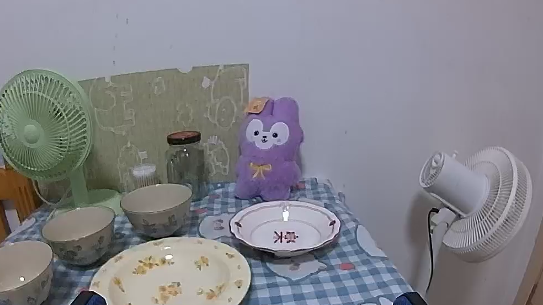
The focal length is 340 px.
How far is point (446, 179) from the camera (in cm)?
64.0
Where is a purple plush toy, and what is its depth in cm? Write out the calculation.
Position in the image: (272, 135)
Edge pixels: (240, 146), (298, 150)
Span in the image = √((298 - 240)² + (150 - 146)²) = 58 px
True span ≈ 11.9 cm
Depth = focal length × true span / span in the image = 340 × 11.9 / 58 = 69.8 cm
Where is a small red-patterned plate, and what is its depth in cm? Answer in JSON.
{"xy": [278, 228], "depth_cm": 57.6}
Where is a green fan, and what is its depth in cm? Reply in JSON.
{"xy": [42, 118], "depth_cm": 49.2}
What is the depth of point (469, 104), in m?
0.768
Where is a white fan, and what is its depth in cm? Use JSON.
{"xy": [483, 193], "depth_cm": 63.4}
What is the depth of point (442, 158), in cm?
65.2
